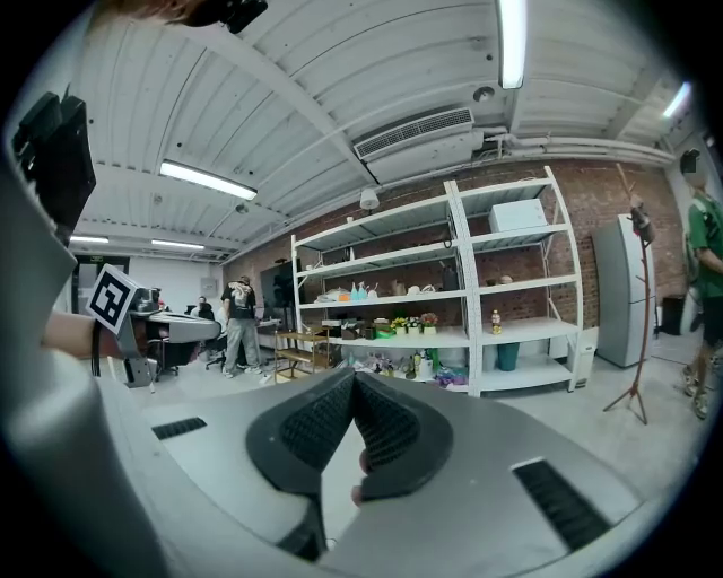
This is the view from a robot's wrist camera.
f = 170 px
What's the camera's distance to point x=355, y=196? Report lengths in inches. Close to 94.8in.
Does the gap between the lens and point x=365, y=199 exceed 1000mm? Yep.
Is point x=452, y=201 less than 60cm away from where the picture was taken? Nope.
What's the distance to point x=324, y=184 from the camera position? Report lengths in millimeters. Around 2498mm.
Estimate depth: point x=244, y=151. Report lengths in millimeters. Around 1513mm.
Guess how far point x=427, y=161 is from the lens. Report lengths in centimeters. It's about 169.2cm away.
